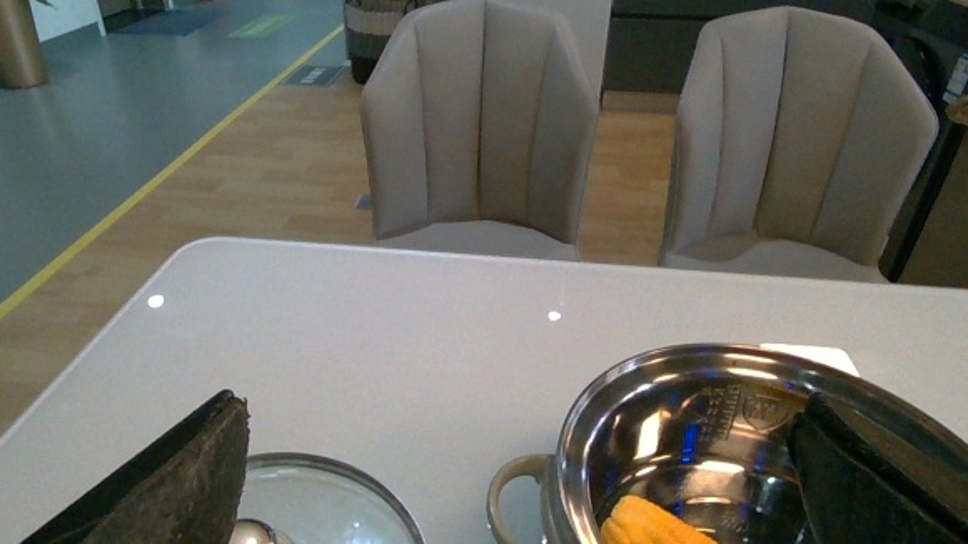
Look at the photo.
**find the forward offset of the pot @ (683, 426) from the fingertips along the gripper's pointing direction
Report lengths in centimeters.**
roughly 24.9 centimeters

**left or right for the pot @ (683, 426)**
right

**For the pot @ (683, 426), give the up-or-down offset from the gripper's boresight in the wrist image. Report lengths in centimeters.**
down 23.3 centimeters

